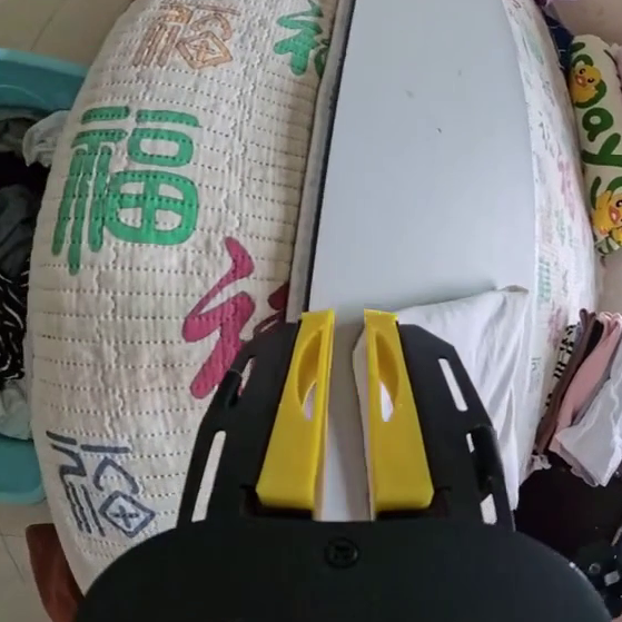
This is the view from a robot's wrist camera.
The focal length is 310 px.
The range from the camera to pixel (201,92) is 17.9cm.
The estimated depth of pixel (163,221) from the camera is 17.4cm.
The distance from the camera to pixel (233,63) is 18.8cm.
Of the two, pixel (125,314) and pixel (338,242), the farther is pixel (338,242).
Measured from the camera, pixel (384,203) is 24.1cm away.
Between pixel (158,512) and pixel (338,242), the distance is 22.4cm.
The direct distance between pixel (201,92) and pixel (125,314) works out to 15.4cm.
